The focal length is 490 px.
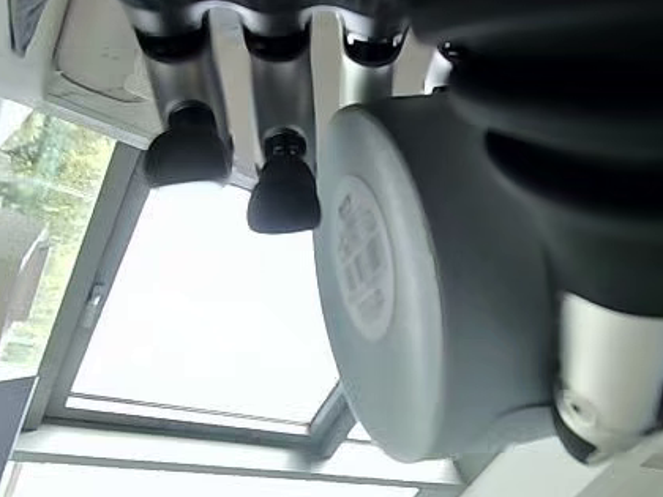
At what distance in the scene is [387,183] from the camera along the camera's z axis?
98 mm

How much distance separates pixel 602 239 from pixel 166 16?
87 mm

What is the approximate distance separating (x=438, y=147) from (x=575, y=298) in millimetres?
37

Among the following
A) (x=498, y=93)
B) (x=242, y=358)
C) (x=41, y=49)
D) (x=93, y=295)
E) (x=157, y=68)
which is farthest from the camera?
(x=242, y=358)

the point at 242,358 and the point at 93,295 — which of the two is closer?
the point at 93,295

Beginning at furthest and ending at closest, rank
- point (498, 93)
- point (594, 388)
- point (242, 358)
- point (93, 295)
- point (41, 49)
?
point (242, 358), point (93, 295), point (41, 49), point (594, 388), point (498, 93)

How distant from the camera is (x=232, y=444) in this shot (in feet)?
6.650

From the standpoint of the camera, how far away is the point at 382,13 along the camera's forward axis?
0.337ft

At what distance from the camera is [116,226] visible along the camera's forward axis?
1537 millimetres

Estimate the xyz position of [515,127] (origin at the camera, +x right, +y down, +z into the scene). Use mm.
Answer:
(23, -16, 61)

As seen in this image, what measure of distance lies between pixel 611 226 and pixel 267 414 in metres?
2.202

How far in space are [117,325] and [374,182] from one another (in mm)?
1803

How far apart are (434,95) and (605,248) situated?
0.053 metres

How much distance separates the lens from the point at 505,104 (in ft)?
0.196

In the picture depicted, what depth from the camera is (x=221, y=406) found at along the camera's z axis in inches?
80.04

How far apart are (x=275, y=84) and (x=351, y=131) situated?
0.026m

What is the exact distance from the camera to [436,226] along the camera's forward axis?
87 millimetres

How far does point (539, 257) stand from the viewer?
0.282 ft

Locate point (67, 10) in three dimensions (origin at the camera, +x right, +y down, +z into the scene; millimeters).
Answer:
(-468, -424, 918)

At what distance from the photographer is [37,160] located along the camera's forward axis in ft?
4.637

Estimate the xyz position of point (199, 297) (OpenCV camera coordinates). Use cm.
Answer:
(-46.0, 17.1, 174.7)

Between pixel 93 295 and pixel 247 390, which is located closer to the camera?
pixel 93 295

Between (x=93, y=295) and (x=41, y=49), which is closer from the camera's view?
(x=41, y=49)
